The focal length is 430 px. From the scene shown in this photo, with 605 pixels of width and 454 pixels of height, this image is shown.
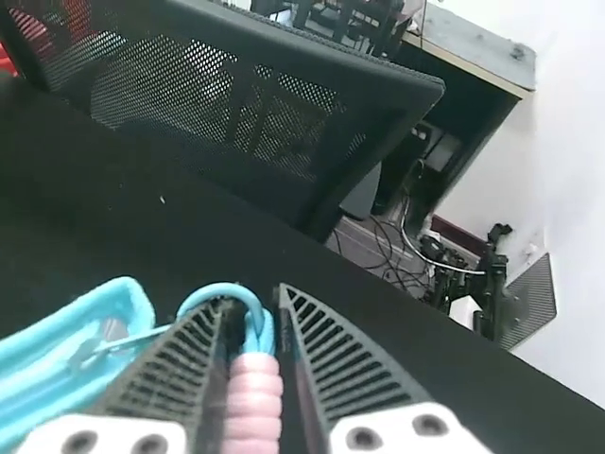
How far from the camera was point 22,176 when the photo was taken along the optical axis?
1.314ft

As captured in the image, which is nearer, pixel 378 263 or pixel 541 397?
pixel 541 397

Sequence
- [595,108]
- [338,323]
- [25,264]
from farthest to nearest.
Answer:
1. [595,108]
2. [25,264]
3. [338,323]

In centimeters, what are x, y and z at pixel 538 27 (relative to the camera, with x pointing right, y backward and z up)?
(64.5, -114.9, 52.1)

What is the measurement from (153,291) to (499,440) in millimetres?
306

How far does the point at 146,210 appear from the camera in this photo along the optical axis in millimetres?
411

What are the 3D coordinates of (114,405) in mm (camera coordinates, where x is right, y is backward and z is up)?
(-35, -83, -35)

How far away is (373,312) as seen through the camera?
1.311ft

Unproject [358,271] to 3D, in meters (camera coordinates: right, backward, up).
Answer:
(0.061, -0.428, -0.050)

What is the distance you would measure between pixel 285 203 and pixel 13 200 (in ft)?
0.930

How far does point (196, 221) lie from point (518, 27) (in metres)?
1.167

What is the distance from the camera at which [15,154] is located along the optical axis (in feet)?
1.366

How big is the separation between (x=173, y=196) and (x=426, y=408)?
387 mm

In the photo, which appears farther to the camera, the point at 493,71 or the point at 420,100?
the point at 493,71

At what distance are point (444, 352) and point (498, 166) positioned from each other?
1067 millimetres

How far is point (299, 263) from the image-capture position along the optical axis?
1.365 ft

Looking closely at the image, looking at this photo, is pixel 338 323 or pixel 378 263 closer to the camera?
pixel 338 323

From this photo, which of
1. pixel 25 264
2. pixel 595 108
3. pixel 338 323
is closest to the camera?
pixel 338 323

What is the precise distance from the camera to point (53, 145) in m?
0.438

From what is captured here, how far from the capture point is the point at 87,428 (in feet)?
0.245

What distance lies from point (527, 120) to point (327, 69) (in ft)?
3.379

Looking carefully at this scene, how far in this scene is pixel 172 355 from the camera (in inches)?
3.85

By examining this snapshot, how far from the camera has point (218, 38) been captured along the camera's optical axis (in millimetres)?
391
